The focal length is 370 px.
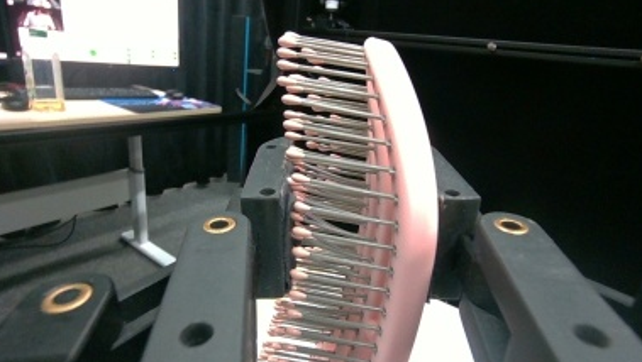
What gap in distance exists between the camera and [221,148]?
249.8 centimetres

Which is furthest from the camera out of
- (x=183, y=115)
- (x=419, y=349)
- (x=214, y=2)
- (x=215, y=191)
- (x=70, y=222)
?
(x=215, y=191)

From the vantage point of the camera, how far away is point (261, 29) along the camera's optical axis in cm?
214.7

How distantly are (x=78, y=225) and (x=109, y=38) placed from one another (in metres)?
1.001

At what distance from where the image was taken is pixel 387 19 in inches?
46.21

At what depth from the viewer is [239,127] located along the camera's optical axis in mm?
2446

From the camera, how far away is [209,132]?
2.384 metres

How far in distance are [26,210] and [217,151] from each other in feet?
4.090

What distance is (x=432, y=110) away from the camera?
1.138 metres

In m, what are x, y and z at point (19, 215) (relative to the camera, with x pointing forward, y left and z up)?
(1.330, 1.112, -0.128)

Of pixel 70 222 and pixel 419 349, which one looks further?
pixel 70 222

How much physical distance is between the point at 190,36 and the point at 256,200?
230.3 cm

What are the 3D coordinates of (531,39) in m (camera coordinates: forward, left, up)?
(0.947, -0.543, 0.366)

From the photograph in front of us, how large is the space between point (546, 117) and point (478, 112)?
17.1 centimetres

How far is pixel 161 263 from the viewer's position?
62.48 inches

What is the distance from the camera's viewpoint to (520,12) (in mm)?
950

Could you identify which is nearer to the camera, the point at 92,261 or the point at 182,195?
the point at 92,261

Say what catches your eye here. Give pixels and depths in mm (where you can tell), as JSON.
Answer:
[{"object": "brush", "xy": [402, 190]}, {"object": "monitor", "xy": [88, 21], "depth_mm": 1306}]
